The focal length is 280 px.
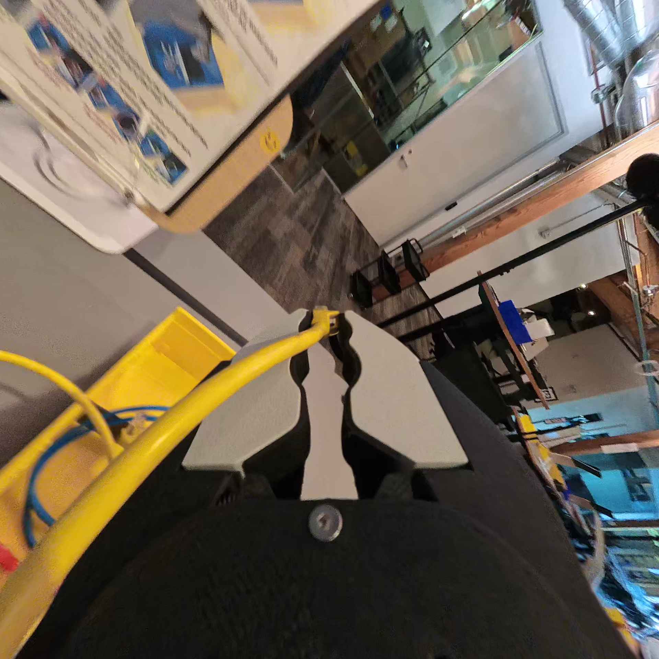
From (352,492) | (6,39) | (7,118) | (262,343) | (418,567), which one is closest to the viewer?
(418,567)

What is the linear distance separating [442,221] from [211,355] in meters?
4.17

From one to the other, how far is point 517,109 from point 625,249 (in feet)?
9.46

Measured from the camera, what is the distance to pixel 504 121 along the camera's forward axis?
3089mm

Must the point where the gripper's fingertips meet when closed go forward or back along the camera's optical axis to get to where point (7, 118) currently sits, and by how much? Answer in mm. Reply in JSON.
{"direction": "forward", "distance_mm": 241}

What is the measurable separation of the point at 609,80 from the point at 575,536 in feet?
19.71

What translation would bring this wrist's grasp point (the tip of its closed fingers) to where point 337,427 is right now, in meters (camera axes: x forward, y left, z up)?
(0.577, -0.024, -0.264)

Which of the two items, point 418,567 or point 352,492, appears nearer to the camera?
point 418,567

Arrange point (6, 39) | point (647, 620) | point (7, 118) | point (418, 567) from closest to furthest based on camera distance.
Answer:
1. point (418, 567)
2. point (6, 39)
3. point (7, 118)
4. point (647, 620)

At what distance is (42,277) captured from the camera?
353 millimetres

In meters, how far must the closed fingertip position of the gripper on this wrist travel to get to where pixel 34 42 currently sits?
0.42

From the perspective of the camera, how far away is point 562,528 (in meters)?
0.05

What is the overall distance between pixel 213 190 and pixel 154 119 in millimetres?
88

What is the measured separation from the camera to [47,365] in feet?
1.07

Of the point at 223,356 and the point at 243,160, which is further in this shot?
the point at 223,356

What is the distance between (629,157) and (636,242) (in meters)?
2.95

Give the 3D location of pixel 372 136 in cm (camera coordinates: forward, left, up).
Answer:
(334.7, -52.6, 234.1)

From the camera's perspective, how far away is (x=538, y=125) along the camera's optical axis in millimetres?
3071

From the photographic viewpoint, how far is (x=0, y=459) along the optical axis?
272 mm

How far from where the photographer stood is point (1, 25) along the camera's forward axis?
0.868ft

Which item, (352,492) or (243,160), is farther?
(352,492)

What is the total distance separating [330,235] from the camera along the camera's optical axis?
3.00m

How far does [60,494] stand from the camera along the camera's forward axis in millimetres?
293

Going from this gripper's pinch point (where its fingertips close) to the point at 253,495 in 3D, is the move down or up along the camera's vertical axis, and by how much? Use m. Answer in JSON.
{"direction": "down", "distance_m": 0.041}

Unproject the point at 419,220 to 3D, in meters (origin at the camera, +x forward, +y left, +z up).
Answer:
(3.990, -1.305, 1.577)

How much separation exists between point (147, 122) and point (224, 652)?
0.44 m

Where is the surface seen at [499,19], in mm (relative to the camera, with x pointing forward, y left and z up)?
(2621, -1609, 2936)
